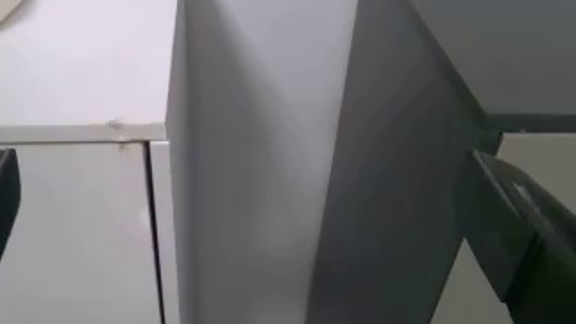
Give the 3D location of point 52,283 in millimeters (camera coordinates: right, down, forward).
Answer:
(-185, 95, 430)

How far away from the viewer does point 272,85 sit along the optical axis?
0.696 metres

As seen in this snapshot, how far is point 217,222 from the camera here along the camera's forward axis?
0.827 metres

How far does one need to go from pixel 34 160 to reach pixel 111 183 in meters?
0.051

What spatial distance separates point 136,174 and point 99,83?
67 mm

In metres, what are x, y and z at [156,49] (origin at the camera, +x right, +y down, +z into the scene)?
(-0.097, -0.082, 0.418)

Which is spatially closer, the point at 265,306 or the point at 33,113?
the point at 33,113

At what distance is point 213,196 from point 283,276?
0.668ft

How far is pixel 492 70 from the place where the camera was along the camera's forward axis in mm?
403

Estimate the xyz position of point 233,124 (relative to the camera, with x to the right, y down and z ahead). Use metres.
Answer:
(-0.070, -0.046, 0.722)

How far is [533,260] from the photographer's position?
0.338ft

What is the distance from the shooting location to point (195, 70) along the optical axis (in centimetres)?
66.5

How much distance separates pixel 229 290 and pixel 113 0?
22.63 inches

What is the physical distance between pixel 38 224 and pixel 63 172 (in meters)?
0.056

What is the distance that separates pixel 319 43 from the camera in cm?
66.9

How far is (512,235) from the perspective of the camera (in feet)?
0.355

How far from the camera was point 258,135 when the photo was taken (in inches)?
29.01

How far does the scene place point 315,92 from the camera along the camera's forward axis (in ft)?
2.326

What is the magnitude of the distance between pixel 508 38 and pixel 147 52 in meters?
0.254
